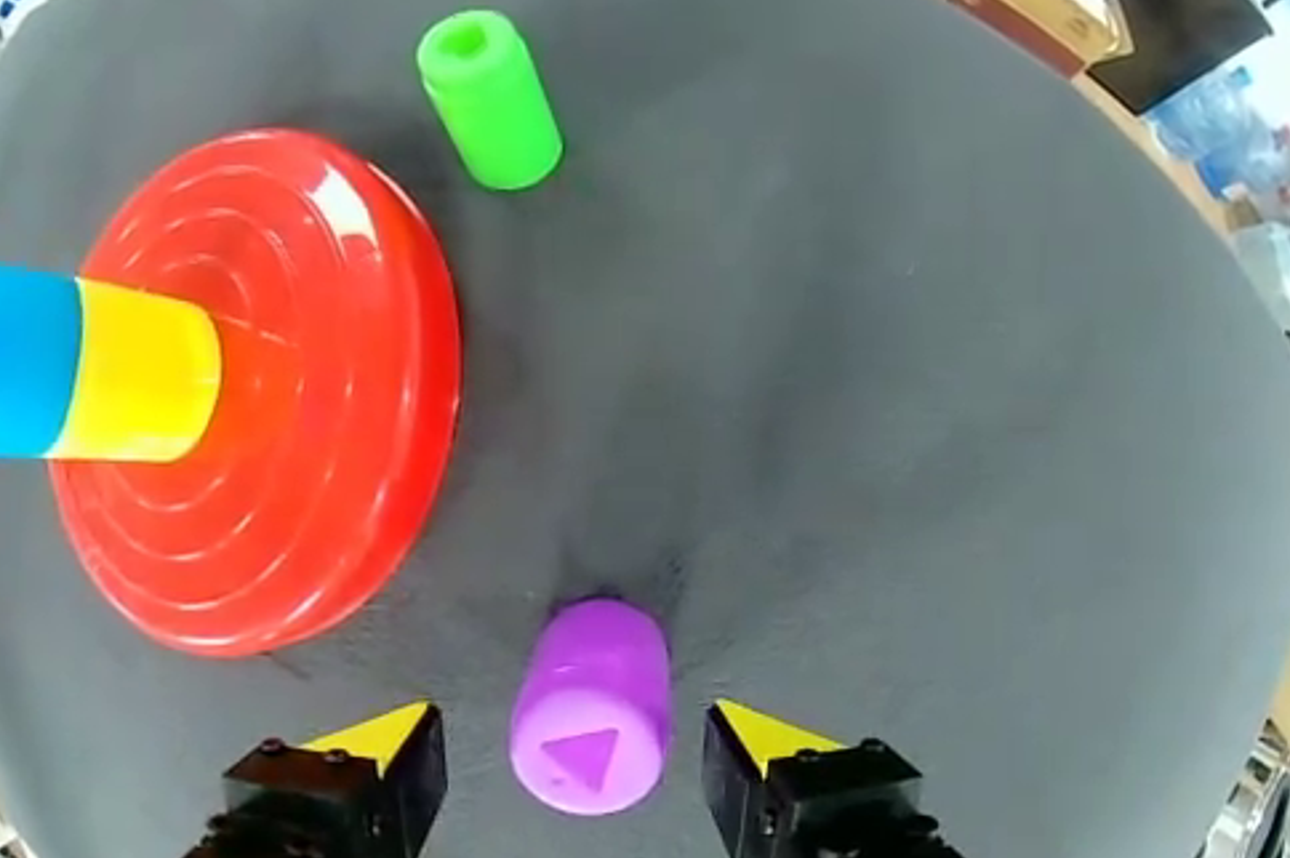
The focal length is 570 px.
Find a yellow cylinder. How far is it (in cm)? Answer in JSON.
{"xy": [147, 387], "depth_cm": 10.6}
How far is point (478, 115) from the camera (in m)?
0.10
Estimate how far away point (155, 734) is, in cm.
17.2
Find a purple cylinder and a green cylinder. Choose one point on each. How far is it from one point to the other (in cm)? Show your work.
Purple cylinder: at (590, 715), depth ~ 9.6 cm
Green cylinder: at (473, 59), depth ~ 8.9 cm
Offset in the image plane ~ 13.4 cm
Depth offset = 9.6 - 8.9 = 0.7 cm
Straight-line distance = sqrt(offset in the image plane**2 + depth offset**2) = sqrt(13.4**2 + 0.7**2) = 13.4 cm
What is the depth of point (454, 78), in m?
0.09
